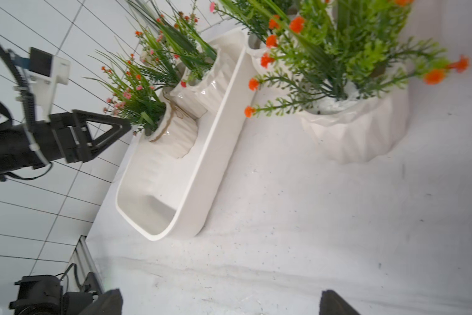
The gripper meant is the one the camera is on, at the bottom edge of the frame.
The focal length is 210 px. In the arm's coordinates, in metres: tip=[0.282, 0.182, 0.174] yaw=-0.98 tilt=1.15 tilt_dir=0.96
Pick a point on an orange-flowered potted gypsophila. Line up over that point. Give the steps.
Orange-flowered potted gypsophila: at (339, 49)
Where the gripper would land: (323, 312)
Gap right in the image ≈ 0.081 m
Gap up in the image ≈ 0.133 m
Image right, in the arm's axes = (cos(yaw), sin(yaw)) = (cos(-0.98), sin(-0.98)) = (0.557, -0.830)
Image up, in the arm's axes = (-sin(yaw), cos(yaw)) = (0.830, 0.557)
Move = gap right × image right + gap up × image up = 0.081 × (0.557, -0.830) + 0.133 × (0.830, 0.557) = (0.156, 0.007) m
Target = tip + move = (0.282, 0.182) + (0.156, 0.007) = (0.438, 0.189) m
Length of the move = √(0.156² + 0.007²) = 0.156 m
Lined up already (within 0.02 m)? 0.156 ≥ 0.02, so no
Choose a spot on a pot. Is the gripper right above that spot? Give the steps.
Pot: at (175, 135)
Where the gripper would land: (323, 312)
Gap right in the image ≈ -0.198 m
Gap up in the image ≈ 0.285 m
Image right, in the arm's axes = (cos(yaw), sin(yaw)) = (cos(-0.98), sin(-0.98)) = (0.557, -0.830)
Image up, in the arm's axes = (-sin(yaw), cos(yaw)) = (0.830, 0.557)
Move = gap right × image right + gap up × image up = -0.198 × (0.557, -0.830) + 0.285 × (0.830, 0.557) = (0.126, 0.323) m
Target = tip + move = (0.282, 0.182) + (0.126, 0.323) = (0.408, 0.505) m
Length of the move = √(0.126² + 0.323²) = 0.347 m
Lined up (within 0.02 m)? 0.347 ≥ 0.02, so no
